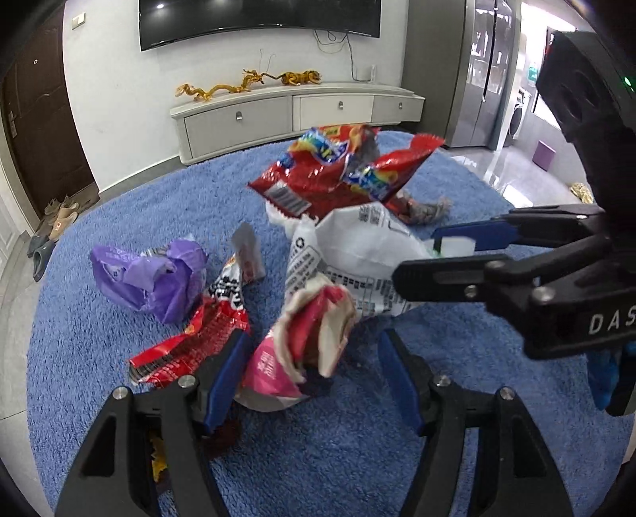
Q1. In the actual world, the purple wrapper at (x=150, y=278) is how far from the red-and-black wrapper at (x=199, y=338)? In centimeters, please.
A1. ~4.1 centimeters

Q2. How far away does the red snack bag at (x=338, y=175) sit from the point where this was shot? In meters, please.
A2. ~0.108 meters

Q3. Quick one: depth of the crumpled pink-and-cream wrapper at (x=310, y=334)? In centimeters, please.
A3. ~10.3 centimeters

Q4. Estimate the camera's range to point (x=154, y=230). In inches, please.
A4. ~7.4 inches

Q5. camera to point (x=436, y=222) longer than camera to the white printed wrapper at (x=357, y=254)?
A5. Yes

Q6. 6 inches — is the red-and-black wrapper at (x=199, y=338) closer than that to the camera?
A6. Yes

